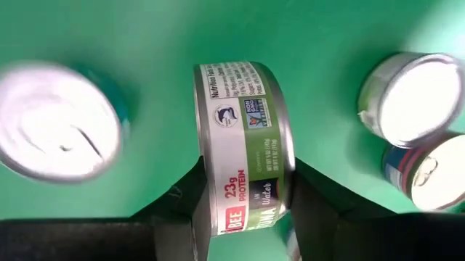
Input: Is the can @ x=245, y=145 more than 0.02 metres wide, edge to edge? Reply YES or NO.
Output: YES.
Input: Give me the longest visible dimension of the can @ x=245, y=145. [m]
Output: Roughly 0.072 metres.
Input: Measure the tin @ x=65, y=125 to the can @ x=245, y=145, straight line. [m]
Output: Roughly 0.156 metres.
Input: which of the tin @ x=65, y=125 and the can @ x=245, y=145 does the camera see from farther away
Output: The tin.
